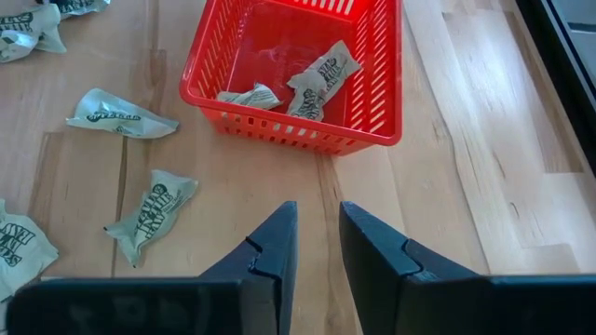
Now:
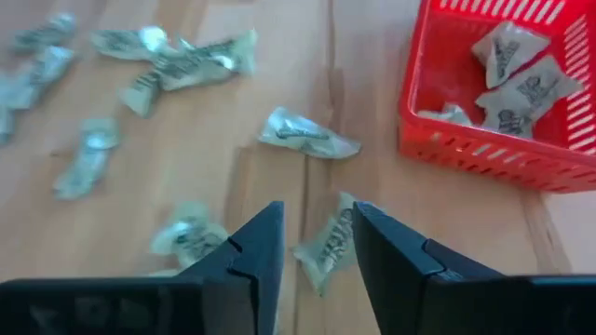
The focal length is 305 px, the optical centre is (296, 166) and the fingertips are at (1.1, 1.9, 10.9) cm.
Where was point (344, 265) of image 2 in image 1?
[157, 237]
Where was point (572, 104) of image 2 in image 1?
[356, 82]
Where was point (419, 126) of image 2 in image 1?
[213, 108]
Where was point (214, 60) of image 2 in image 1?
[5, 36]
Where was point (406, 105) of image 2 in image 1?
[186, 91]
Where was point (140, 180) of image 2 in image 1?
out of view
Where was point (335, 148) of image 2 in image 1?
[144, 129]
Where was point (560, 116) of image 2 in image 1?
[348, 92]
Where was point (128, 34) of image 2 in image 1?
out of view
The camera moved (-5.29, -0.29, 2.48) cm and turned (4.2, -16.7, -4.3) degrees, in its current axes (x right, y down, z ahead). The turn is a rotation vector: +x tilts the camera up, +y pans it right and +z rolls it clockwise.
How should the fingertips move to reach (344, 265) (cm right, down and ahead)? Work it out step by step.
Match in image 1: (157, 237)
Lens distortion: small
Without the rotation = (157, 237) rotated by (-4.2, 16.7, 4.3) degrees = (247, 247)
Disparity in x = 247 - 344 = -97 px
Pixels from centre = 247 - 296 = -49 px
Depth = (focal length * move right - pixels from centre * move ahead) / disparity = (305 * (-5.29) - (-49) * 2.48) / (-97) = (-1613.45 - (-121.52)) / (-97) = -1491.93 / (-97) = 15.4 cm
Right of the camera = (x - centre x) * depth / focal length = (344 - 296) * 15.4 / 305 = 2.4 cm
Down from the camera = (y - centre y) * depth / focal length = (265 - 166) * 15.4 / 305 = 5.0 cm
Offset = (right, down, depth) - fingertips = (2.4, 5.0, 15.4) - (1.1, 1.9, 10.9) = (1.3, 3.1, 4.5) cm
Would the fingertips close on that exact spot? no
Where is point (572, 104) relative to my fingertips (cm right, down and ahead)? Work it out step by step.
Match in image 1: (356, 82)
Lens distortion: small
Without the rotation = (356, 82) rotated by (-4.2, 16.7, 4.3) degrees = (461, 107)
Disparity in x = 461 - 572 = -111 px
Pixels from centre = 461 - 296 = 165 px
Depth = (focal length * move right - pixels from centre * move ahead) / disparity = (305 * (-5.29) - 165 * 2.48) / (-111) = (-1613.45 - 409.2) / (-111) = -2022.65 / (-111) = 18.2 cm
Right of the camera: about 16.7 cm
Down from the camera: about -3.7 cm
Offset = (right, down, depth) - fingertips = (16.7, -3.7, 18.2) - (1.1, 1.9, 10.9) = (15.6, -5.6, 7.3) cm
Would the fingertips close on that exact spot? no
